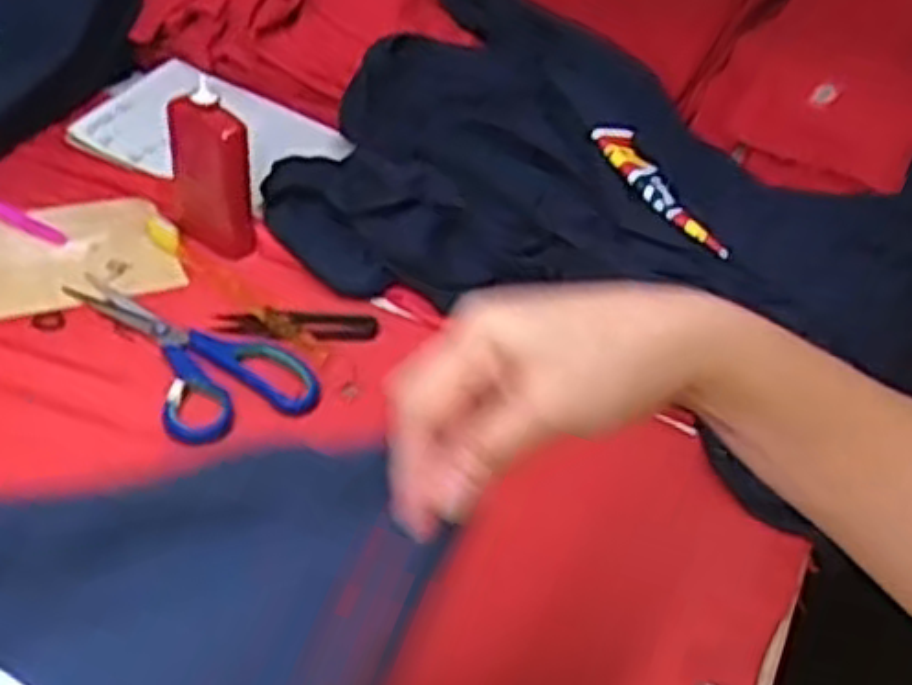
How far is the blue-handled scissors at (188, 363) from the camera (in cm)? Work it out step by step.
Edges: (67, 294), (320, 383)
Real span across the line of sight ≈ 16.4 cm
Span in the image = √((320 - 67)² + (383 - 294)²) = 268 px
Focal length ≈ 1140 px
Depth = focal length · real span / span in the image = 1140 · 16.4 / 268 = 69.8 cm
